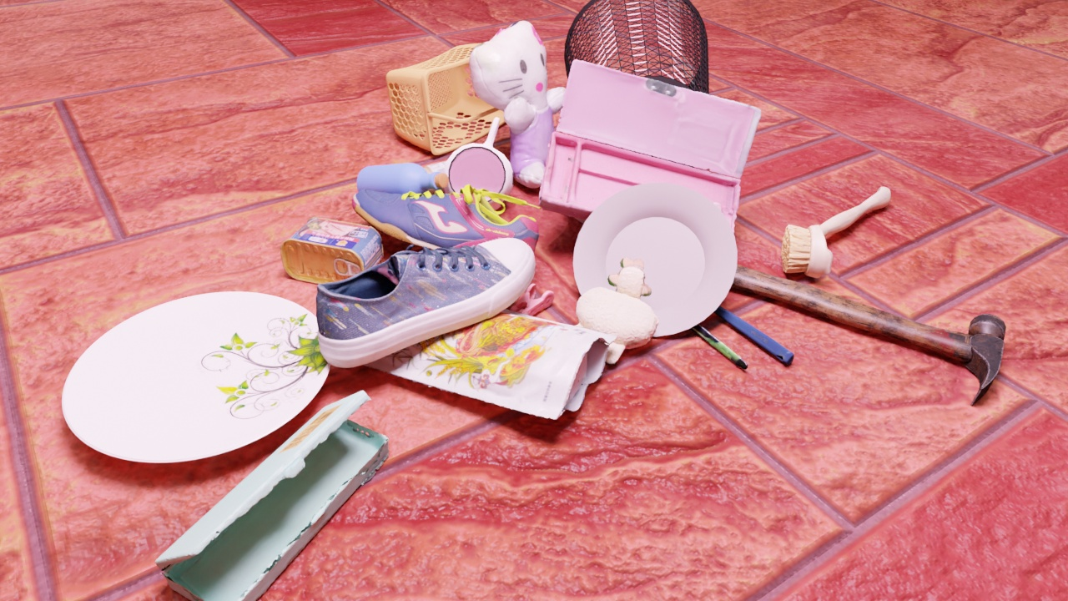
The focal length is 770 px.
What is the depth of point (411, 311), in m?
0.69
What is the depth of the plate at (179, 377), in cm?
70.7
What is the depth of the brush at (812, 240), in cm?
95.0
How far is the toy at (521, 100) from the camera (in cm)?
103.6
